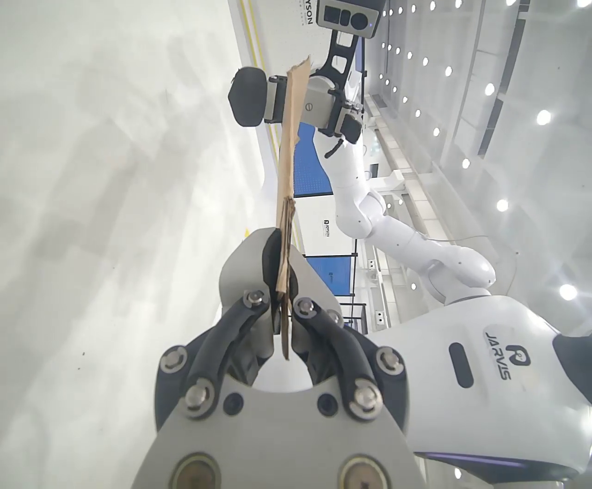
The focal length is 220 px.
What's the distance to the point at (54, 262) from the camera position?
a: 0.15 meters b: 0.08 meters
Answer: a: 0.15 meters
Looking at this photo, what's the depth of the point at (493, 104)?
a: 7.62 meters b: 0.74 meters c: 1.62 meters d: 3.51 meters
Answer: d: 3.51 meters
camera to the point at (129, 316) distance pls
a: 0.22 meters b: 0.43 meters
Answer: a: 0.22 meters
The point at (343, 44) or the point at (250, 394): which one is nearer the camera?
a: the point at (343, 44) b: the point at (250, 394)
Answer: b: the point at (250, 394)
Give the depth of the point at (62, 246) relative to the camera.
a: 0.16 meters b: 0.06 meters c: 0.26 meters d: 0.09 meters
Answer: a: 0.16 meters
Estimate the camera's range to the point at (490, 101).
a: 5.48 meters b: 3.54 meters
Answer: b: 3.54 meters
The point at (54, 262) to the point at (490, 101), how far?
a: 5.72 meters b: 3.76 meters
Answer: a: 5.72 meters
